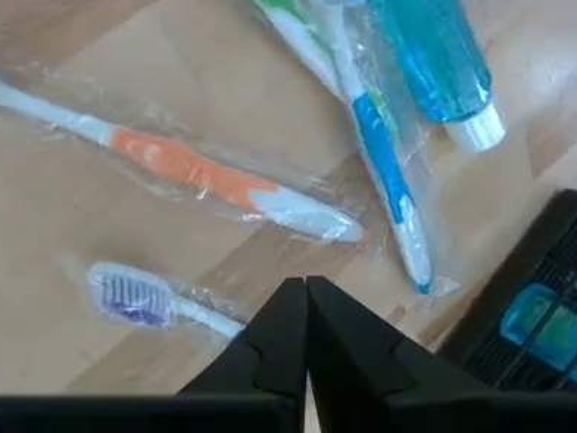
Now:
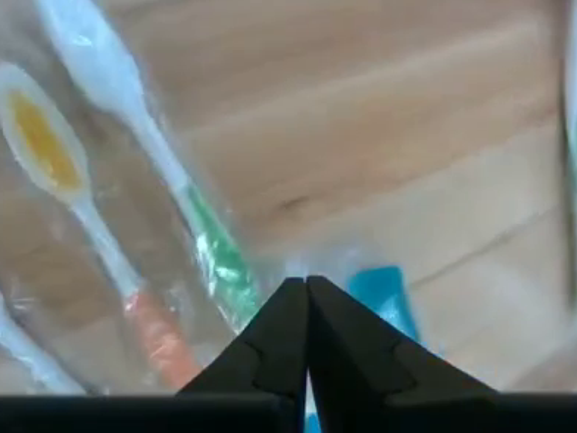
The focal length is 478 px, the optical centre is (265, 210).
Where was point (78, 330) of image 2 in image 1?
[116, 25]
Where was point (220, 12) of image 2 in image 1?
out of view
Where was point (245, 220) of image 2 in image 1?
out of view
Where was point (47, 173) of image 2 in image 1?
out of view
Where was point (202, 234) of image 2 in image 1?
out of view
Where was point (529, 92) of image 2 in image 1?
out of view
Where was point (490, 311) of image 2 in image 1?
out of view
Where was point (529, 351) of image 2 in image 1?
out of view
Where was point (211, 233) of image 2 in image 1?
out of view
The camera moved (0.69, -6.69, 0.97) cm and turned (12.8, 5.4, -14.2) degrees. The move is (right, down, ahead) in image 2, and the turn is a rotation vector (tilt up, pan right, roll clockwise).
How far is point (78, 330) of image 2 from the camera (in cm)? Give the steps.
In image 1: (116, 25)
Lens distortion: small
With the camera's turn undone = (116, 25) rotated by (-12.8, -5.4, 14.2) degrees = (113, 101)
Parallax in y = 101 - 330 = -229 px
Pixels from centre = 101 - 210 = -109 px
Depth = (focal length · move down - pixels from centre · move ahead) / parallax = (478 · (-6.69) - (-109) · 0.97) / (-229) = (-3197.82 - (-105.73)) / (-229) = -3092.09 / (-229) = 13.5 cm
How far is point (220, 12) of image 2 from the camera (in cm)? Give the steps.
In image 1: out of view, so can't triangulate
Estimated depth ≈ 12.7 cm
